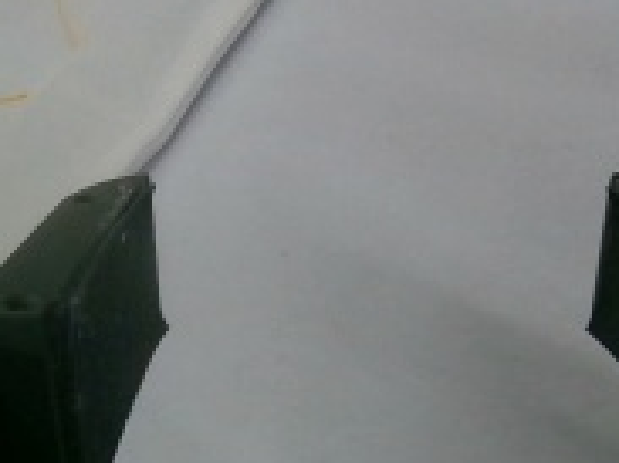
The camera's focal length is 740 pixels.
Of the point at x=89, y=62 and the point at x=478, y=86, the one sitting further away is the point at x=89, y=62.
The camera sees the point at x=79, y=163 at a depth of 17 cm.
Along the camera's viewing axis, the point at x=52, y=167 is 17 cm out.
